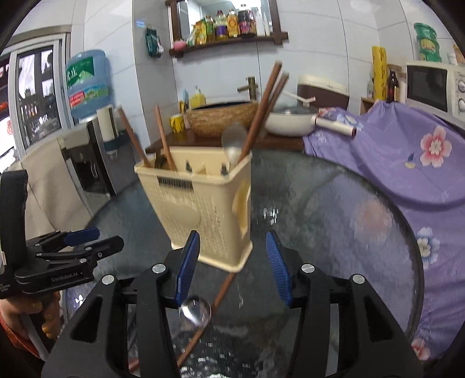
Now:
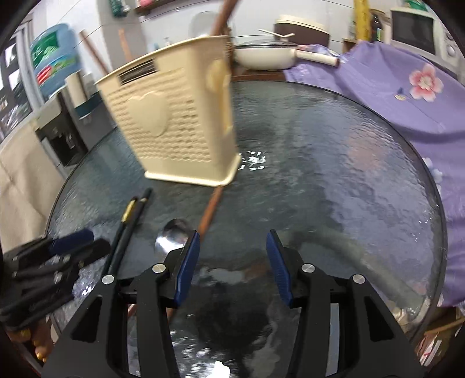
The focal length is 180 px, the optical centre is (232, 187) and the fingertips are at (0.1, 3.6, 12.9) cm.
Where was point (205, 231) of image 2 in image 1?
[218, 305]
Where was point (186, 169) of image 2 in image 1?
[208, 253]
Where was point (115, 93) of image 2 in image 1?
[153, 188]
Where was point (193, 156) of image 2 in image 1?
[215, 248]
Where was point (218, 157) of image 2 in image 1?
[234, 252]
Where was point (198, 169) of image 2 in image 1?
[217, 255]
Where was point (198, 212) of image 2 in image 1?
[214, 290]
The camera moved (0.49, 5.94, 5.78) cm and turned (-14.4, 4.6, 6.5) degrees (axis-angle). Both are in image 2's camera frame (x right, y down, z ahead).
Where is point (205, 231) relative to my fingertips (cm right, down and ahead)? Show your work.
Match in image 1: (218, 305)
Lens distortion: too large to triangulate
Depth by eye: about 17.2 cm
Right of the camera: about -2.7 cm
Down from the camera: about 4.3 cm
From the fingertips = (right, down, depth) - fingertips = (-2.7, 4.3, 17.2) - (0.1, 3.6, 12.9) = (-2.8, 0.7, 4.3) cm
If I closed now, would that point be between the fingertips? no
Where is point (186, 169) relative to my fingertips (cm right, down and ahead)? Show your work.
Match in image 1: (208, 253)
Lens distortion: too large to triangulate
Depth by eye: about 20.6 cm
Right of the camera = (x - centre x) * depth / focal length = (186 - 232) * 20.6 / 180 = -5.3 cm
Down from the camera = (y - centre y) * depth / focal length = (169 - 187) * 20.6 / 180 = -2.1 cm
From the fingertips = (right, down, depth) - fingertips = (-5.3, -2.1, 20.6) - (0.1, 3.6, 12.9) = (-5.4, -5.7, 7.7) cm
If I closed now, would that point be between the fingertips? no
